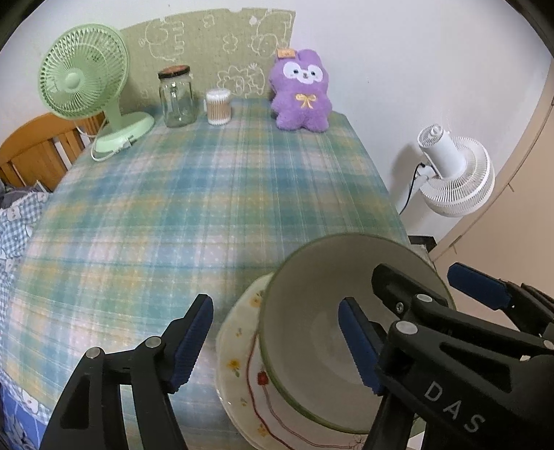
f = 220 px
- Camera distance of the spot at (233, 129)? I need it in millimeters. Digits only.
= 442
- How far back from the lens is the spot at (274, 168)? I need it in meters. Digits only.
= 0.369
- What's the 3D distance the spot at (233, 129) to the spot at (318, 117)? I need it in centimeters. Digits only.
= 18.5
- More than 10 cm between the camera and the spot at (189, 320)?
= no
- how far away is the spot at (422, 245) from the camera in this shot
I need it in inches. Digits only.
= 47.7
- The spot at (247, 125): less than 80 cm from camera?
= yes
